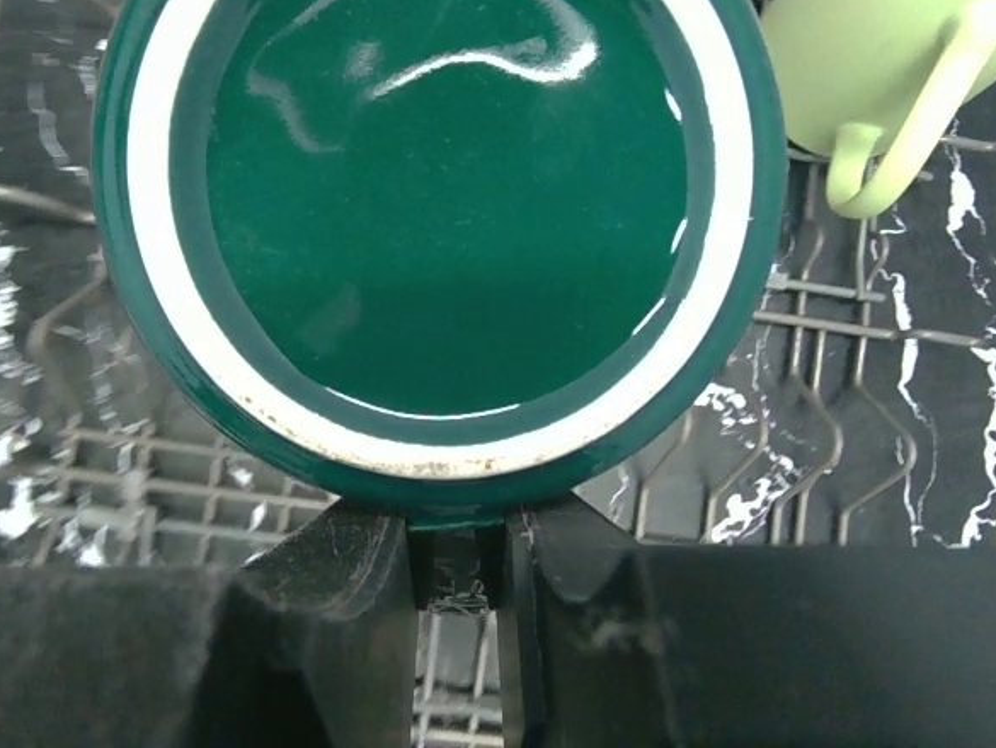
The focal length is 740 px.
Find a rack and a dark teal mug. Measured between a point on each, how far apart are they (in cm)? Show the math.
Rack: at (150, 496), depth ≈ 29.3 cm
Dark teal mug: at (440, 159), depth ≈ 10.1 cm
Gap across the image ≈ 15.0 cm
Depth gap = 29.3 - 10.1 = 19.2 cm
Straight-line distance = √(gap across the image² + depth gap²) = √(15.0² + 19.2²) = 24.4 cm
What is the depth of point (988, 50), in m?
0.223
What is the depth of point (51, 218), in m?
0.300
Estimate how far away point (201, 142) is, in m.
0.097
